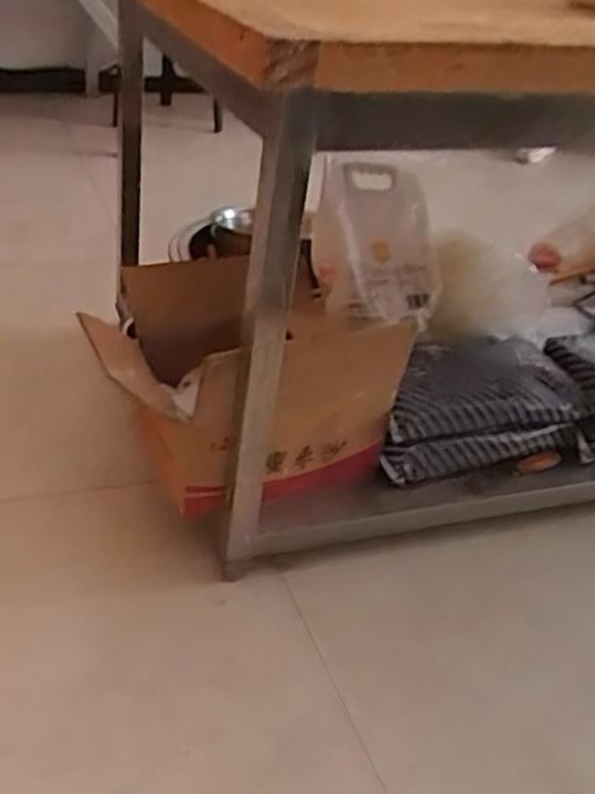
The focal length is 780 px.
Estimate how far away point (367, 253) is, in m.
1.086
